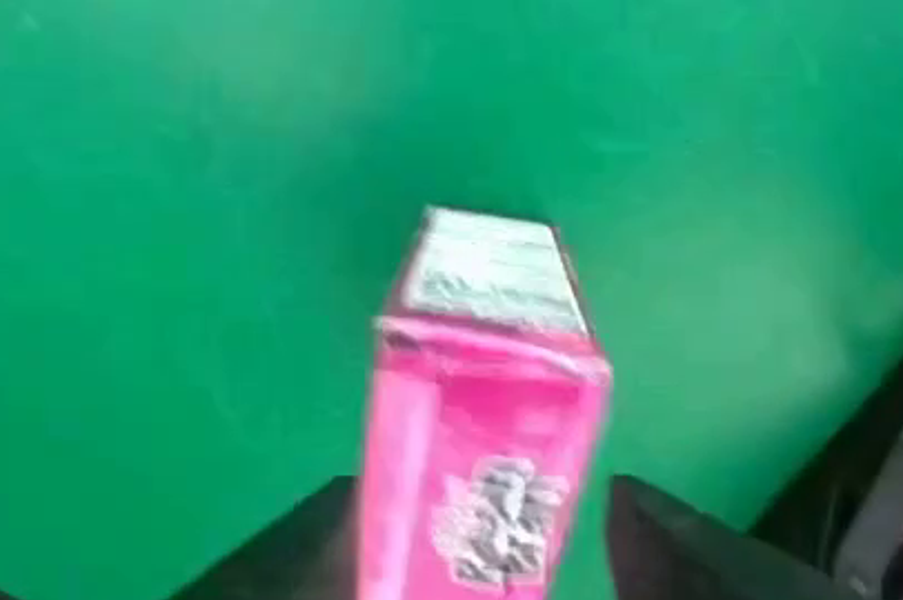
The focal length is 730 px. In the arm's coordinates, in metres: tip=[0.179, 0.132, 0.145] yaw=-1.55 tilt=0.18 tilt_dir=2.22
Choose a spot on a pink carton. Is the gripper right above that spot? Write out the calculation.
Pink carton: pixel (492, 365)
Going straight down, the gripper lands at: (508, 435)
Offset right in the picture ≈ -0.004 m
Offset up in the picture ≈ 0.012 m
Picture right, in the arm's axes = (cos(yaw), sin(yaw)) = (cos(-1.55), sin(-1.55)) = (0.021, -1.000)
Picture up, in the arm's axes = (-sin(yaw), cos(yaw)) = (1.000, 0.021)
Move = offset right × picture right + offset up × picture up = -0.004 × (0.021, -1.000) + 0.012 × (1.000, 0.021) = (0.012, 0.004) m
New position = tip + move = (0.179, 0.132) + (0.012, 0.004) = (0.191, 0.136) m
Distance to move = √(0.012² + 0.004²) = 0.013 m
Lined up (within 0.02 m)? 0.013 < 0.02, so yes
